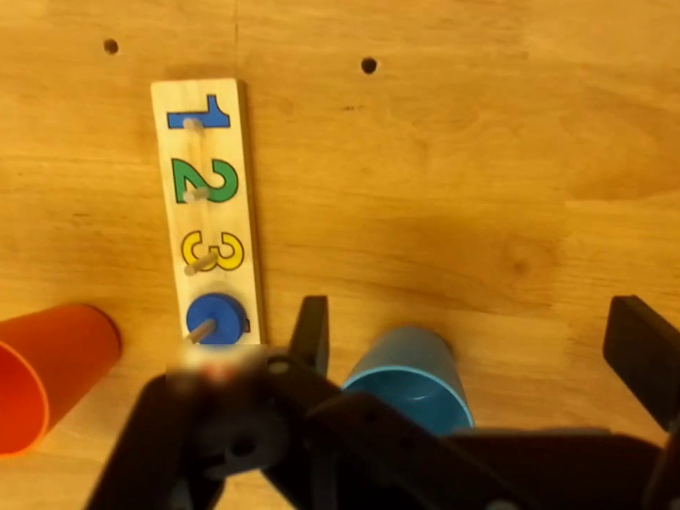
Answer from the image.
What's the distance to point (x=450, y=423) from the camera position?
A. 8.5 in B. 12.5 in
B. 12.5 in
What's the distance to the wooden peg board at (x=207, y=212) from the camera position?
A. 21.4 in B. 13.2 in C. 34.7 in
B. 13.2 in
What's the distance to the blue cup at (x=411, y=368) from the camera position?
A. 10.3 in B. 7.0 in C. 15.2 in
A. 10.3 in
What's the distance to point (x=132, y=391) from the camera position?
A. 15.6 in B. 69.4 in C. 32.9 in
A. 15.6 in
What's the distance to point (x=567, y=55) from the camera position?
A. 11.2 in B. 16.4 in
A. 11.2 in
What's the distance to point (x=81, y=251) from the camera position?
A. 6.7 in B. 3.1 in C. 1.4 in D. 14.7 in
D. 14.7 in
